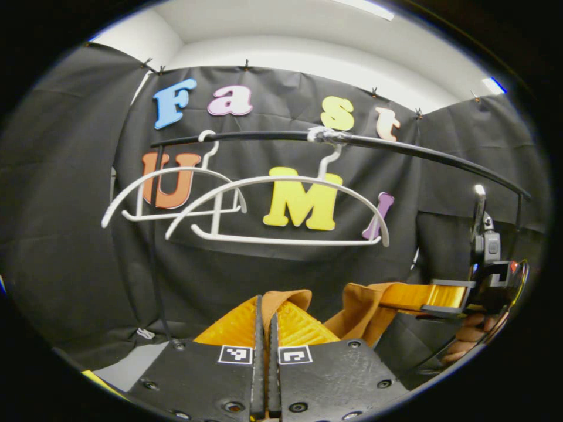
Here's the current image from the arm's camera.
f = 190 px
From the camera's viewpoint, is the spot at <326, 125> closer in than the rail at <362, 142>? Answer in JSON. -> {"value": false}
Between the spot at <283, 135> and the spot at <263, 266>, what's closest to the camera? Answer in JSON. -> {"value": "spot at <283, 135>"}
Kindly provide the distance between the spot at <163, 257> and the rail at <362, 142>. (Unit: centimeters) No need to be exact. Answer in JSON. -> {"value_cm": 91}
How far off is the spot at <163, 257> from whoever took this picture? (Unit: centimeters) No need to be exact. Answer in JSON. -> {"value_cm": 73}
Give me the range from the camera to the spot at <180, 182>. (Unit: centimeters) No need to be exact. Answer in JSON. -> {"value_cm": 74}
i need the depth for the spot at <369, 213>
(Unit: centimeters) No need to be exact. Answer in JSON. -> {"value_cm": 81}
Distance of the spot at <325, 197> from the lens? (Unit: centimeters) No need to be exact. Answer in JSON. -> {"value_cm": 80}
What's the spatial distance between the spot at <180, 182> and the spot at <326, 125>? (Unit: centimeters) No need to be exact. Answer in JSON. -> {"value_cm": 74}
